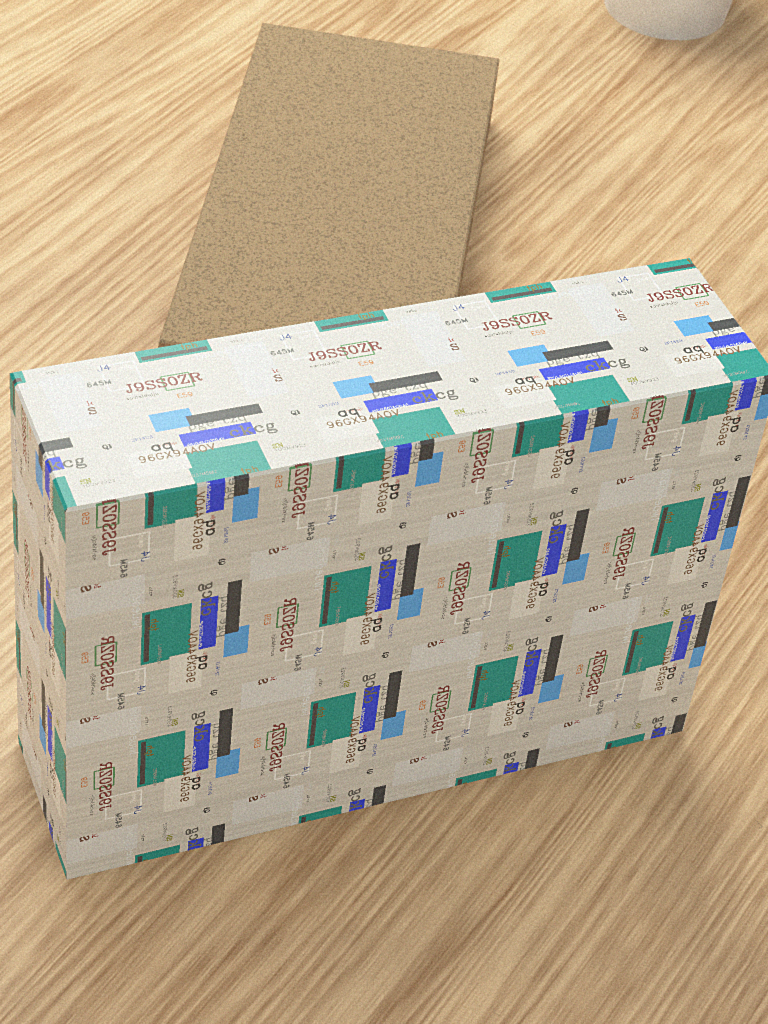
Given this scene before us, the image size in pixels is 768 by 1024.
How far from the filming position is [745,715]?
78.1 cm

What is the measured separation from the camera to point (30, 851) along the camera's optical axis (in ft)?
2.342

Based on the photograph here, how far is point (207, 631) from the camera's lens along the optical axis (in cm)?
65.3

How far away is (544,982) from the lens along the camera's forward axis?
2.283 feet

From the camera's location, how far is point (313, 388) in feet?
2.116

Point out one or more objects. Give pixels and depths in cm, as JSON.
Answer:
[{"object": "box", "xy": [370, 554], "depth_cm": 65.6}]

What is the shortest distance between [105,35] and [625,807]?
471mm

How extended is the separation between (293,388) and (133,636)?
8.1 cm

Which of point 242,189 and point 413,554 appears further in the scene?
point 242,189

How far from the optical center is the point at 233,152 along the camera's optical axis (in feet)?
3.057

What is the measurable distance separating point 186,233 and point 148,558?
0.344m

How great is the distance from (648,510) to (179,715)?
14.9 centimetres

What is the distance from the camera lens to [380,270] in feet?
2.903

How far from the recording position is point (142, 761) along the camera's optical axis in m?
0.681

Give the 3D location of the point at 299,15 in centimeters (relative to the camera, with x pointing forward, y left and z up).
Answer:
(107.1, 3.9, 22.7)

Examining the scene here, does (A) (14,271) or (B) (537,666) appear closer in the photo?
(B) (537,666)

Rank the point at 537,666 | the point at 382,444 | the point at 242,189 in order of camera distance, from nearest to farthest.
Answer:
the point at 382,444 → the point at 537,666 → the point at 242,189

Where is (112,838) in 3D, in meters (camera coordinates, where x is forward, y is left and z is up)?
(0.701, 0.081, -0.097)
